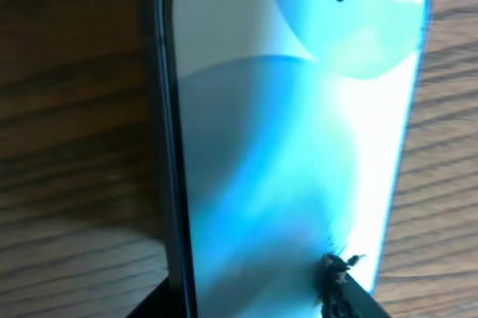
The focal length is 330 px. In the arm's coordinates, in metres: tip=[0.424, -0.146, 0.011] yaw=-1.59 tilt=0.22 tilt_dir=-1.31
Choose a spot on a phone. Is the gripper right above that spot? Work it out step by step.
Phone: at (288, 60)
Where the gripper would land: (244, 288)
Offset right in the picture ≈ 0.011 m
Offset up in the picture ≈ 0.061 m
Picture right, in the arm's axes = (cos(yaw), sin(yaw)) = (cos(-1.59), sin(-1.59)) = (-0.019, -1.000)
Picture up, in the arm's axes = (-sin(yaw), cos(yaw)) = (1.000, -0.019)
Move = offset right · picture right + offset up · picture up = 0.011 · (-0.019, -1.000) + 0.061 · (1.000, -0.019) = (0.061, -0.012) m
Target = tip + move = (0.424, -0.146) + (0.061, -0.012) = (0.485, -0.158) m
Distance to move = √(0.061² + (-0.012)²) = 0.062 m
Lined up (within 0.02 m)? 0.062 ≥ 0.02, so no
